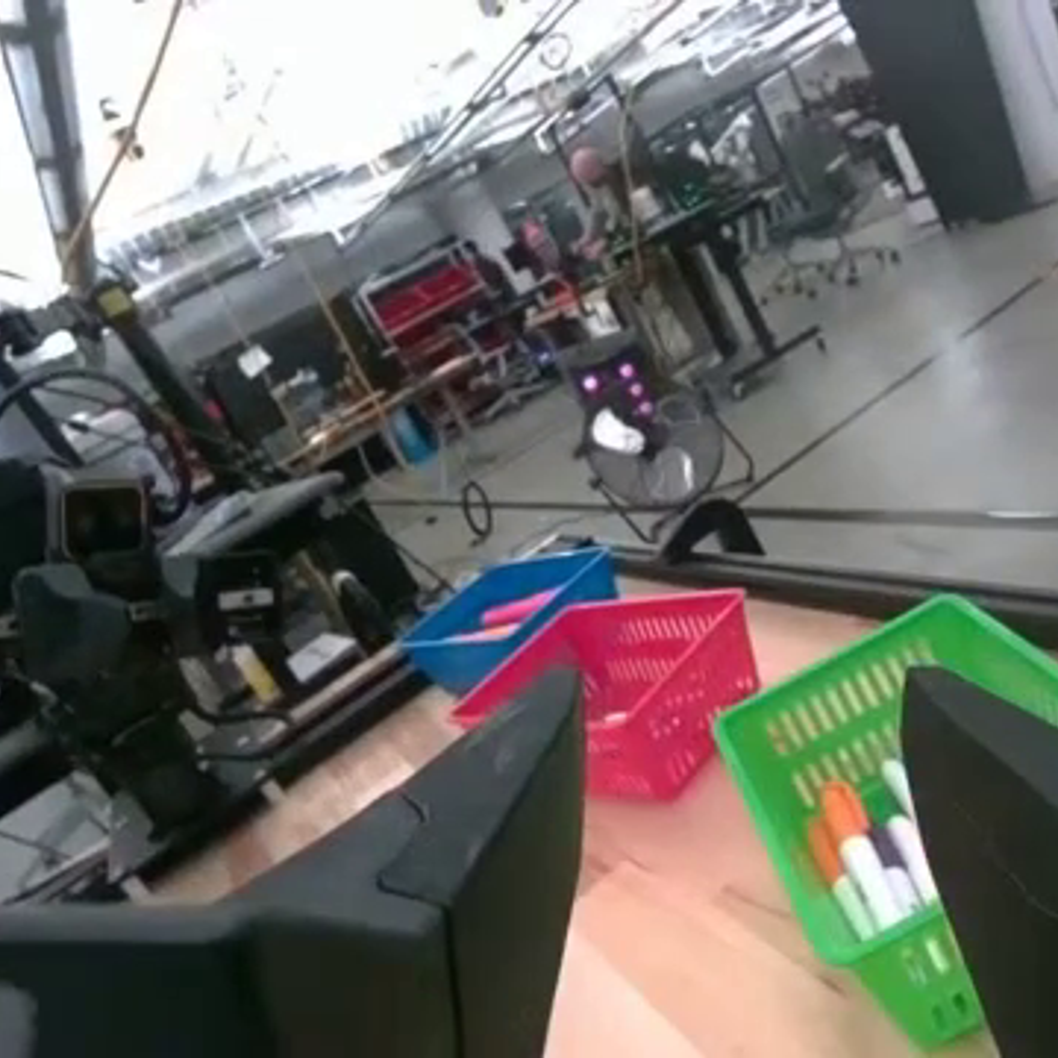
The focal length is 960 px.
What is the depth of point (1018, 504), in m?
2.527
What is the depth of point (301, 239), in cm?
442.1
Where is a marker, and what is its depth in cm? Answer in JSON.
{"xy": [821, 847], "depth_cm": 35.7}
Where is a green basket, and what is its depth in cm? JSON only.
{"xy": [809, 733], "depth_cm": 38.9}
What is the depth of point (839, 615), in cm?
54.4
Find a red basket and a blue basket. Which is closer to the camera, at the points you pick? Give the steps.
Red basket: at (671, 700), depth ≈ 45.3 cm
Blue basket: at (456, 662), depth ≈ 67.3 cm
Compare the depths: 45.3 < 67.3
Answer: red basket
